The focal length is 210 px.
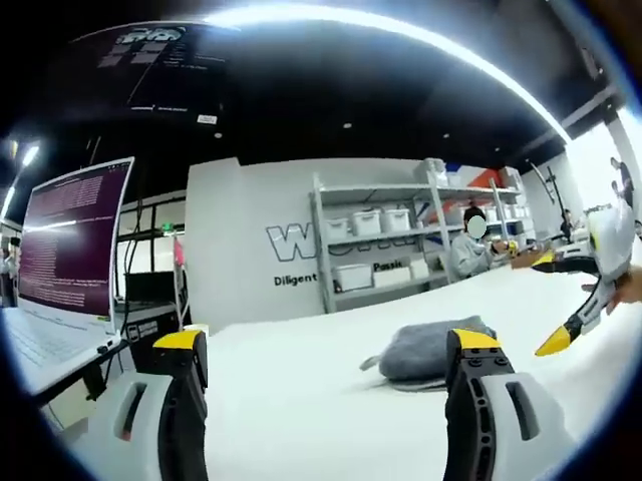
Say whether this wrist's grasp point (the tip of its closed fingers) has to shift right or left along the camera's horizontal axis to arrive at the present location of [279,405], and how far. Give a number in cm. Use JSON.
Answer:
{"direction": "left", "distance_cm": 6.4}

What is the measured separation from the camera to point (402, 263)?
9.274 ft

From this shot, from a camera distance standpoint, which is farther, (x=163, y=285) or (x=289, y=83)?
(x=163, y=285)

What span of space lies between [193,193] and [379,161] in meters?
2.816

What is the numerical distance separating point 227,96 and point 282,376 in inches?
91.81

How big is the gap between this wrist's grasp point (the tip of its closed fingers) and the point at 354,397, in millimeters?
218

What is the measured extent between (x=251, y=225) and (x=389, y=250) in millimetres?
1884

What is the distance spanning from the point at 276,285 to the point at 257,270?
0.301m

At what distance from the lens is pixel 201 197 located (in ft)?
8.106

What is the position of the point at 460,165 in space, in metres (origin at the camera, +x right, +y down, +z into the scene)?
(2.794, -1.521, 3.524)

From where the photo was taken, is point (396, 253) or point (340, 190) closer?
point (340, 190)

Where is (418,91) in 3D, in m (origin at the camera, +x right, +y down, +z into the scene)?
(1.096, -1.728, 1.854)

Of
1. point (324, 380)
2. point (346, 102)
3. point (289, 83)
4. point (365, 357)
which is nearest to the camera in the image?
point (324, 380)

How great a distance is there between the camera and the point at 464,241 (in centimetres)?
148.5

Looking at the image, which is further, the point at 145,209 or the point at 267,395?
the point at 145,209

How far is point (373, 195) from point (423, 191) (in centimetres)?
74.0

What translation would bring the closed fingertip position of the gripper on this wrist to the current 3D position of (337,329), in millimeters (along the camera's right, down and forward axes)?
(45, 244, 534)

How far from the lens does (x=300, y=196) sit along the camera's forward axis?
2825 millimetres

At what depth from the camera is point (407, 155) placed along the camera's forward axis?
10.367 feet

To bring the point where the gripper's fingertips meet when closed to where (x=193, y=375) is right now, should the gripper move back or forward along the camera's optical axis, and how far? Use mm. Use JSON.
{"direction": "back", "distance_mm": 55}

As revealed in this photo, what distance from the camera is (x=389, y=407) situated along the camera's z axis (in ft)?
0.658

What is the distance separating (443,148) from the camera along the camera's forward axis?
9.850 feet

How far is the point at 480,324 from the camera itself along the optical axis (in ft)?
0.841

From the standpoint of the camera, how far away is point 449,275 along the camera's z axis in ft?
5.123

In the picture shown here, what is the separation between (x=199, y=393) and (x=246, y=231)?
270.1cm

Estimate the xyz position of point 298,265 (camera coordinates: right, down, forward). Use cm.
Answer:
(-32.8, 31.4, 263.8)

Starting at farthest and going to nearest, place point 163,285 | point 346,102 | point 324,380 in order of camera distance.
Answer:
1. point 163,285
2. point 346,102
3. point 324,380
